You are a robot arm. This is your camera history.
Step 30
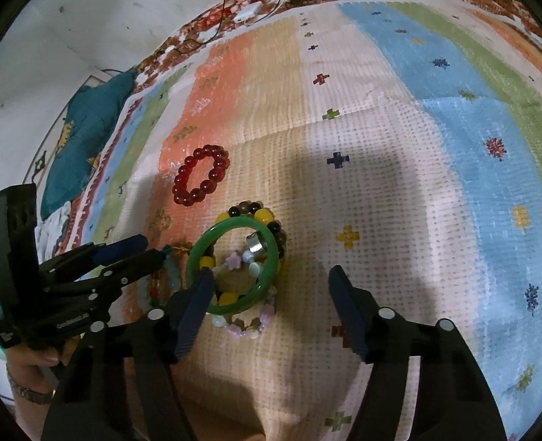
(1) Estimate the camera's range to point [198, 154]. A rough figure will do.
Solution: Approx. 0.23 m
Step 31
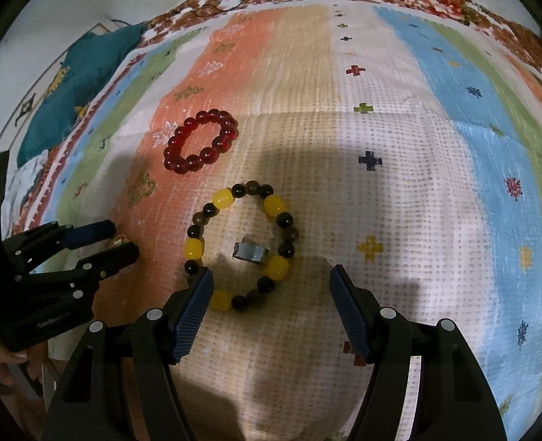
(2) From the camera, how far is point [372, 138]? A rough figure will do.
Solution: Approx. 0.14 m
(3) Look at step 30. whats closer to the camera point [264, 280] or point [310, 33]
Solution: Point [264, 280]
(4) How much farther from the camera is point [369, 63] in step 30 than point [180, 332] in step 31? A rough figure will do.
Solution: 0.11 m
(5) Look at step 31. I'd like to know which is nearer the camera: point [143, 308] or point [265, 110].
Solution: Point [143, 308]
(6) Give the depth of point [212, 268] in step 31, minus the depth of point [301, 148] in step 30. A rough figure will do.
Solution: -0.04 m
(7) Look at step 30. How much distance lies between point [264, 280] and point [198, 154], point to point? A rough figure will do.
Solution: Approx. 0.17 m
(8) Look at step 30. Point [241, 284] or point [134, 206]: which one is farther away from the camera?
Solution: Point [134, 206]
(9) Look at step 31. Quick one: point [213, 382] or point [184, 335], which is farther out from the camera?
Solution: Point [213, 382]
